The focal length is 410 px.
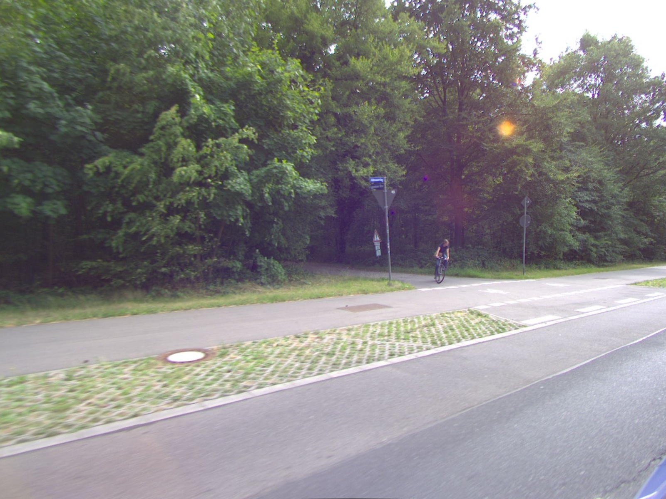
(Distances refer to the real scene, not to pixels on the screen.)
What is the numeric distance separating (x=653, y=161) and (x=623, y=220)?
9.12m

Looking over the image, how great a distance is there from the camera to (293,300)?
10.5 m

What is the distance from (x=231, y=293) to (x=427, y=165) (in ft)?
84.6

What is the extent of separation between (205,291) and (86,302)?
280 cm

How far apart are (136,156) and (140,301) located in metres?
3.27

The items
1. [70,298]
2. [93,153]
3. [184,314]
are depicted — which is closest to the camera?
[184,314]

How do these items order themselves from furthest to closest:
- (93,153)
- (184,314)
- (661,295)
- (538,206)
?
(538,206), (661,295), (93,153), (184,314)

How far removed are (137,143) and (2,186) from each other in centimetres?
351

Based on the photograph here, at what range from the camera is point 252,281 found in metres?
12.7

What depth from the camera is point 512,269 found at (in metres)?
21.3

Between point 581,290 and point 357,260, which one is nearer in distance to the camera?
point 581,290

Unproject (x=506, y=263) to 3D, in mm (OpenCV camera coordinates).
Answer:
(9364, 710, 21768)

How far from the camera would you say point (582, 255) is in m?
29.8

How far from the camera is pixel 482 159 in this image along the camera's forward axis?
23405mm

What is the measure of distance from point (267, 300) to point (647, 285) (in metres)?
14.6

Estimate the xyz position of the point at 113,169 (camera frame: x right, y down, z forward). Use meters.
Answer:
(-4.60, -1.62, 8.90)

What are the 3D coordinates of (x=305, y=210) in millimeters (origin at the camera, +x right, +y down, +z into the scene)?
(-967, -1350, 14941)

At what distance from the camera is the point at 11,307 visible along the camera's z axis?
342 inches

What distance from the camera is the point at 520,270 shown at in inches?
840

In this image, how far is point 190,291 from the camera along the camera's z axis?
10.8m

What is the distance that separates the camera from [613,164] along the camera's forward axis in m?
32.6

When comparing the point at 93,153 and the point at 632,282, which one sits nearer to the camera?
the point at 93,153

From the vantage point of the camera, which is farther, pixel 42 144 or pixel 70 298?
pixel 42 144
